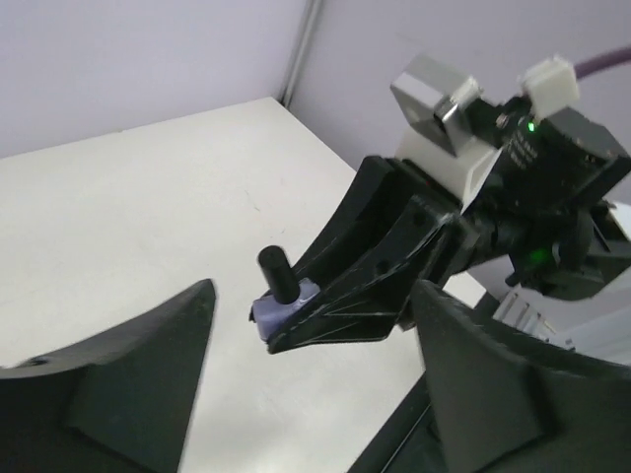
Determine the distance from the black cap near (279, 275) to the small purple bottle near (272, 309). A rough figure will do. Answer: 3 cm
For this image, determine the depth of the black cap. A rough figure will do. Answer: 19 cm
